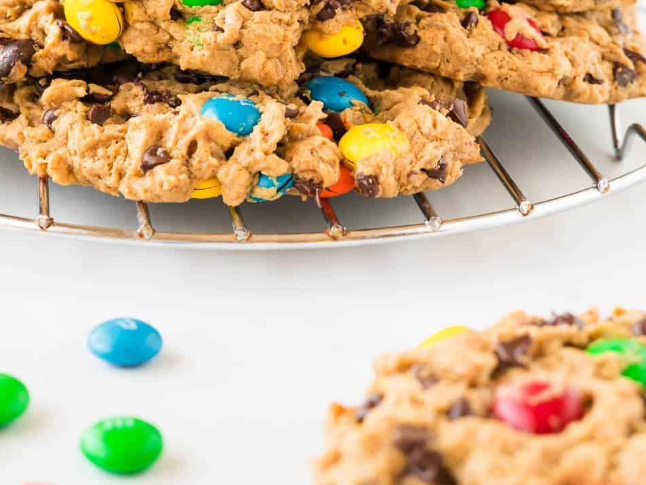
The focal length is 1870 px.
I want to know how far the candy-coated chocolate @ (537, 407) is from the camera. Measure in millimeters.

Estimated at 281 mm.

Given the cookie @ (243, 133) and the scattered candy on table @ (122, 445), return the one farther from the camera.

I'd go with the cookie.

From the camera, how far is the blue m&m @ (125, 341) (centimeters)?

Roughly 32.7 cm from the viewpoint.

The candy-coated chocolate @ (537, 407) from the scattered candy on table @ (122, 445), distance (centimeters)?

~6.9 cm

